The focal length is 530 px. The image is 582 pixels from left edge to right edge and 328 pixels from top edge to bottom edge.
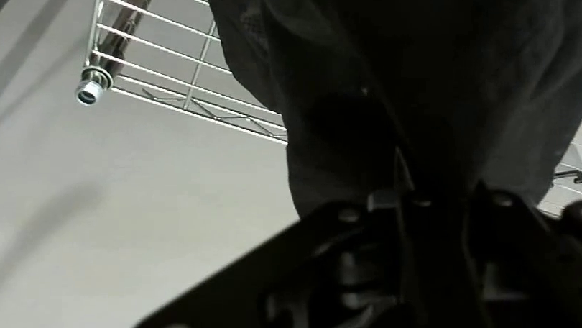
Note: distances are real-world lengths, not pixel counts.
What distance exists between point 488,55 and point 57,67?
3.152ft

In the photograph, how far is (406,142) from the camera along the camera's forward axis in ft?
0.440

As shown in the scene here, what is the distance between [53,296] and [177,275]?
151 millimetres

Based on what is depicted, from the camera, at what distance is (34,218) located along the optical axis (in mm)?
763

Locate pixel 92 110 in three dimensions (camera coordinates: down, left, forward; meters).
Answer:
(-0.091, 0.330, 0.914)

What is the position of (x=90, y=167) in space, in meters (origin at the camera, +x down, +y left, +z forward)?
(0.004, 0.303, 0.840)

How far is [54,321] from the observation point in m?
0.681

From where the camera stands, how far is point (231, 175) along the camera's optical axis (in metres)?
0.893

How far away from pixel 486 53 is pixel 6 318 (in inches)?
27.45

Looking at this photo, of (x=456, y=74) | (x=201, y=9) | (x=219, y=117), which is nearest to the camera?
(x=456, y=74)

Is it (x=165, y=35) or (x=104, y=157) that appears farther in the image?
(x=165, y=35)

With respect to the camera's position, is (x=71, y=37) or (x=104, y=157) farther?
(x=71, y=37)

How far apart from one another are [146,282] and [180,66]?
1.502ft

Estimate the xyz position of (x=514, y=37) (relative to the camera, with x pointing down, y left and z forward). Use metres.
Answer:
(-0.032, -0.056, 0.127)

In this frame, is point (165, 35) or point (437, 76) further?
point (165, 35)

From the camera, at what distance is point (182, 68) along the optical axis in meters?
1.037

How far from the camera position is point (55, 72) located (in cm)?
95.1

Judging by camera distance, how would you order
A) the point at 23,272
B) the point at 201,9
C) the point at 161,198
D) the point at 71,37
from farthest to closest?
1. the point at 201,9
2. the point at 71,37
3. the point at 161,198
4. the point at 23,272

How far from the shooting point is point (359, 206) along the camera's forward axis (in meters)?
0.125

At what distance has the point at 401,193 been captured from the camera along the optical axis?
134 mm

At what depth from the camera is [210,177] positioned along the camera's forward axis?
88.0cm

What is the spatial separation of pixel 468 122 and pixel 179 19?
3.602ft

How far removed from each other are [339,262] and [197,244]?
0.701 metres
